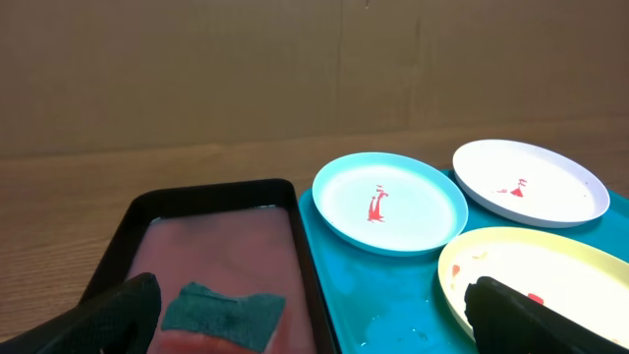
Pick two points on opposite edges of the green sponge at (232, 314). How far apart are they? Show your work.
True size ≈ 8.6 cm
Endpoints: (173, 301), (276, 325)
Size in pixels = √((276 - 173)² + (325 - 301)²) = 106 px
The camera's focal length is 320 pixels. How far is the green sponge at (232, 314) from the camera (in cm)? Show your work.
Distance = focal length · true size / size in pixels = 320 · 8.6 / 106 = 26.0 cm
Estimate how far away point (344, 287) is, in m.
0.303
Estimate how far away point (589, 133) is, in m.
0.633
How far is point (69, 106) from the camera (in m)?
0.534
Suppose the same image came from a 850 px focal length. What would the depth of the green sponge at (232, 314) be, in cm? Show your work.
Distance = focal length · true size / size in pixels = 850 · 8.6 / 106 = 69.0 cm
